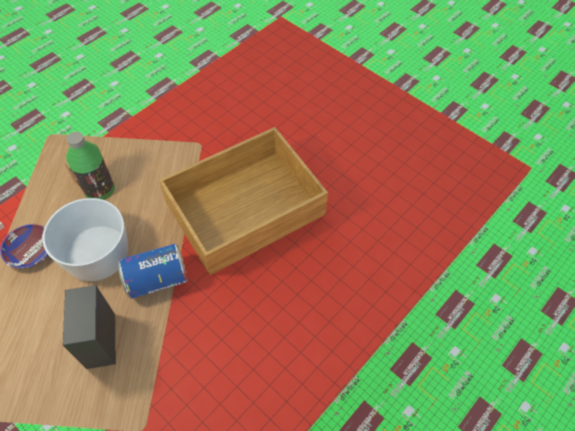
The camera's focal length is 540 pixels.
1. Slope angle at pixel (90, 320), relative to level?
1°
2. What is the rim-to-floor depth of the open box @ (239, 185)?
7.1 centimetres
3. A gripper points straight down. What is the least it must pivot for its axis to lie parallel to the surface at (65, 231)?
8°
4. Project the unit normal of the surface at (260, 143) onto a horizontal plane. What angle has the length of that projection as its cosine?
0°
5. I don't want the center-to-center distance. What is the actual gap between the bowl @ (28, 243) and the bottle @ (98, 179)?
10.1 centimetres
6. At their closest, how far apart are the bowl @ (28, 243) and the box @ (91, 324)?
14.4 centimetres
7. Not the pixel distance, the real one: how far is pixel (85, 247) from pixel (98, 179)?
13.5 centimetres
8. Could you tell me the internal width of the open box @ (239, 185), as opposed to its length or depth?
18.4 centimetres
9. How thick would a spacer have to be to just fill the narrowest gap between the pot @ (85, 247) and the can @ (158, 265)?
0.8 centimetres
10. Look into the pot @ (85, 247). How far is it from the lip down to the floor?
8.0 centimetres
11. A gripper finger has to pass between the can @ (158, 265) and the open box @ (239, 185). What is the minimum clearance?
2.7 centimetres
